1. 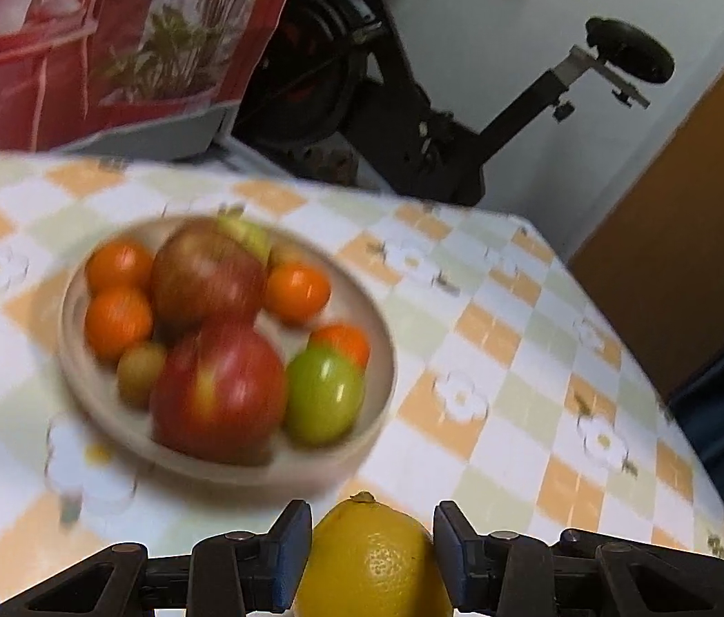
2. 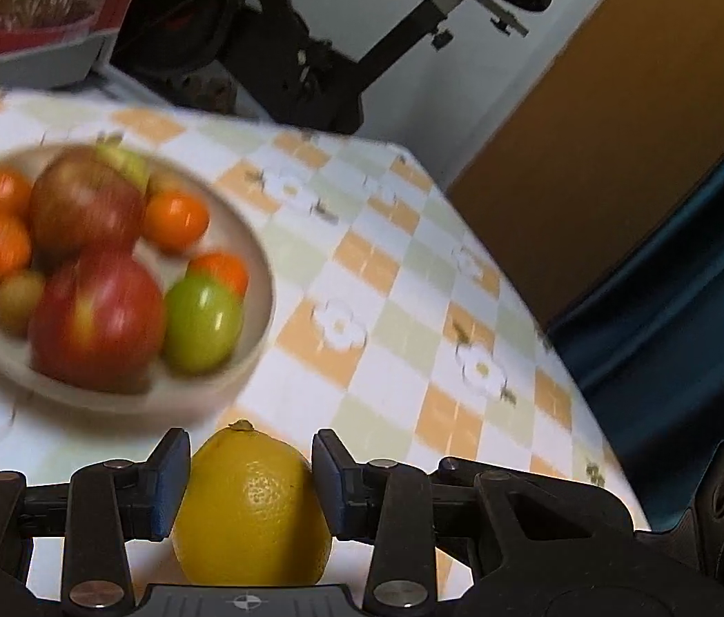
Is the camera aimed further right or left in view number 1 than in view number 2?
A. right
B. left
B
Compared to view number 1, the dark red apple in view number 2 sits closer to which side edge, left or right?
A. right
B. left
B
